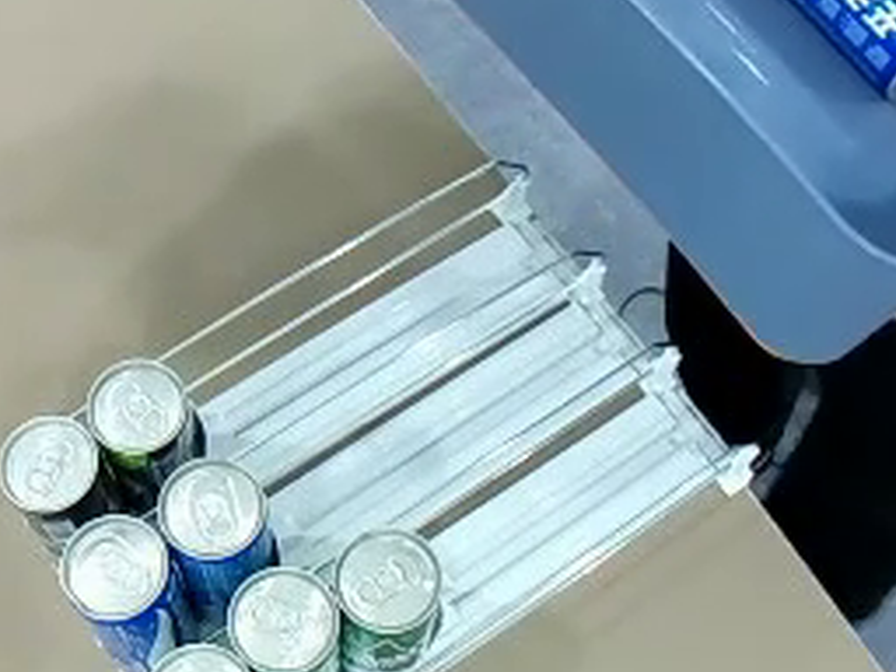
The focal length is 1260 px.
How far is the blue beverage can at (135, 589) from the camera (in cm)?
59.1
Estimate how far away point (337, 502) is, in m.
0.738
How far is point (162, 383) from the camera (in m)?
0.632
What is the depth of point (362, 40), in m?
0.869
